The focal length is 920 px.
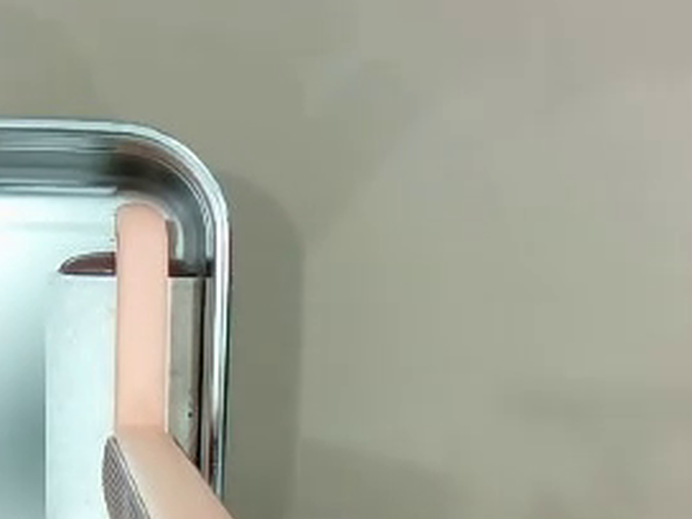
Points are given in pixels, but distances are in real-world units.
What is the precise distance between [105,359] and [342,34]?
133 mm

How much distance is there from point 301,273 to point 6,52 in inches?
4.66

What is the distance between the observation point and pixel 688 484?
31.4 cm

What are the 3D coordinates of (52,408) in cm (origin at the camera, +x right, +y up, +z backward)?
(-8.0, -4.0, -24.0)

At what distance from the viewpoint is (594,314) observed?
12.11 inches

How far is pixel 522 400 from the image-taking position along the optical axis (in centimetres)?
30.3

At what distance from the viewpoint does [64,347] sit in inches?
9.28

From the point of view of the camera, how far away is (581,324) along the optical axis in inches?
12.07

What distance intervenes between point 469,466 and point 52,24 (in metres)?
0.198

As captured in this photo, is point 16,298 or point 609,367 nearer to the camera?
point 16,298

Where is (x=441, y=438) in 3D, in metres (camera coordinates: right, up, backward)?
(0.032, -0.058, -0.298)

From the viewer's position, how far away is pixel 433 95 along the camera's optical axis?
0.298m

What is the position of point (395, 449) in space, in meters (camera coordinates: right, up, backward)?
(0.017, -0.061, -0.295)

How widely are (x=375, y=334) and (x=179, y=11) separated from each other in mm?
121

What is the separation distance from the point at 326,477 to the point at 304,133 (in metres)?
0.110

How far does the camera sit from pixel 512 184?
11.91 inches

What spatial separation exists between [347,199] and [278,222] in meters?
0.023

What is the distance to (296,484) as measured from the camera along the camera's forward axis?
29.0cm

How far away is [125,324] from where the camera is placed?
0.200m

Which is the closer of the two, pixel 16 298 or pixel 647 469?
pixel 16 298
